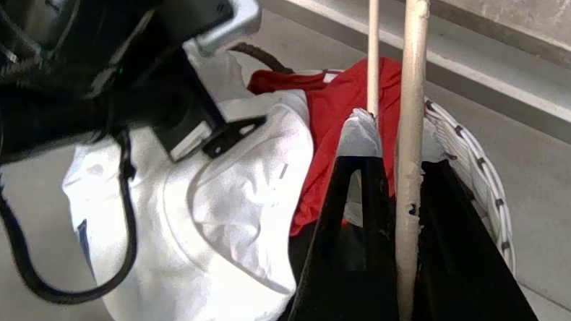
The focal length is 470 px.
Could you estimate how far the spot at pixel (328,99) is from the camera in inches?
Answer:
about 17.1 in
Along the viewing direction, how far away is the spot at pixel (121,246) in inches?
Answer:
about 16.2 in
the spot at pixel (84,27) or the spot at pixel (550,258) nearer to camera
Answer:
the spot at pixel (84,27)
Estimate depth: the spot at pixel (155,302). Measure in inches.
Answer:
about 16.0 in
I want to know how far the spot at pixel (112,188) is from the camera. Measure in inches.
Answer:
about 16.8 in
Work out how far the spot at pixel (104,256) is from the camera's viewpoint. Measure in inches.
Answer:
about 16.2 in
